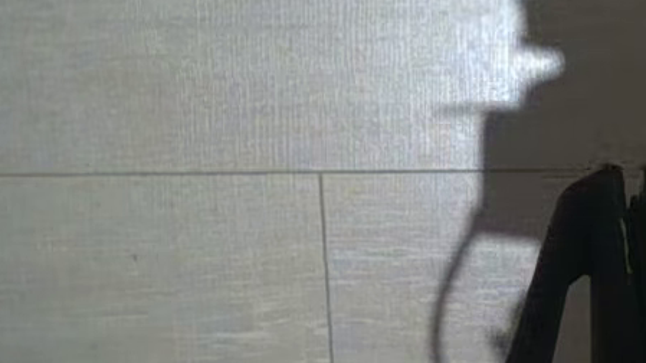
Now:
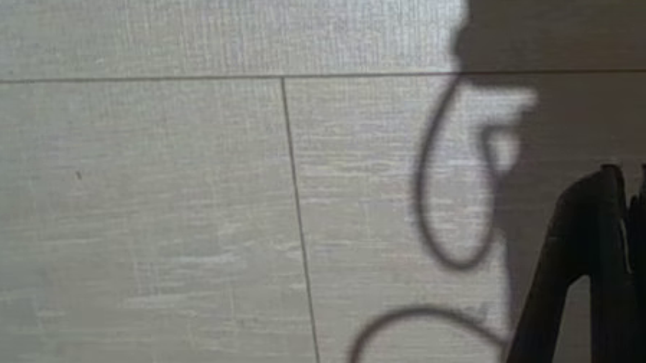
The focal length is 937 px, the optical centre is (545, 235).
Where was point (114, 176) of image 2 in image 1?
[166, 258]
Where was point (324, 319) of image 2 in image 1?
out of view
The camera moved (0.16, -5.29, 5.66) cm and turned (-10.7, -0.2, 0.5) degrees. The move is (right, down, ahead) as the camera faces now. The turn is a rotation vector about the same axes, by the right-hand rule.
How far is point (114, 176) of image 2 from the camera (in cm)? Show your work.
In image 1: (166, 258)
Lens distortion: small
With the camera's turn undone = (166, 258) rotated by (10.7, 0.2, -0.5) degrees = (164, 85)
Parallax in y = 85 - 176 = -91 px
Pixels from centre = 85 - 235 = -150 px
Depth = (focal length * move down - pixels from centre * move ahead) / parallax = (937 * (-5.29) - (-150) * 5.66) / (-91) = (-4956.73 - (-849)) / (-91) = -4107.73 / (-91) = 45.1 cm
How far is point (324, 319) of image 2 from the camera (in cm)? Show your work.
In image 1: out of view, so can't triangulate
Depth by eye ≈ 48.0 cm
